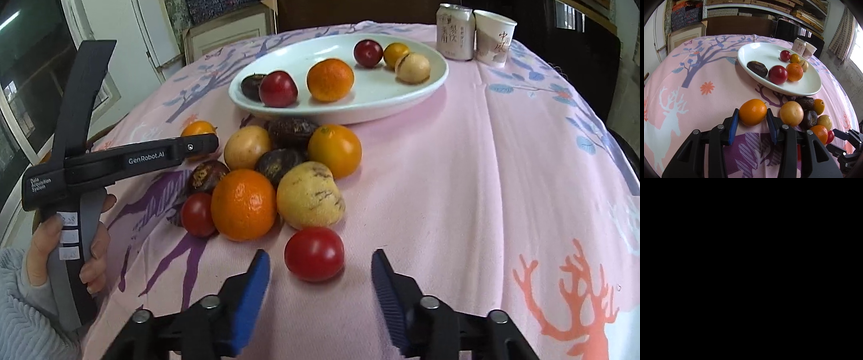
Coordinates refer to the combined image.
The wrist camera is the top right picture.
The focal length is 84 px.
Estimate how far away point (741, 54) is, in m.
0.199
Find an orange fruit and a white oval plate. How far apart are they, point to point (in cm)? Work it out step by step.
Orange fruit: at (753, 112), depth ≈ 10.4 cm
White oval plate: at (801, 87), depth ≈ 19.0 cm
Difference in the image plane ≈ 13.0 cm
Depth difference = 19.0 − 10.4 = 8.6 cm
Total distance = √(difference in the image plane² + depth difference²) = √(13.0² + 8.6²) = 15.6 cm
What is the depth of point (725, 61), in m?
0.218
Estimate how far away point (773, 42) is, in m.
0.417
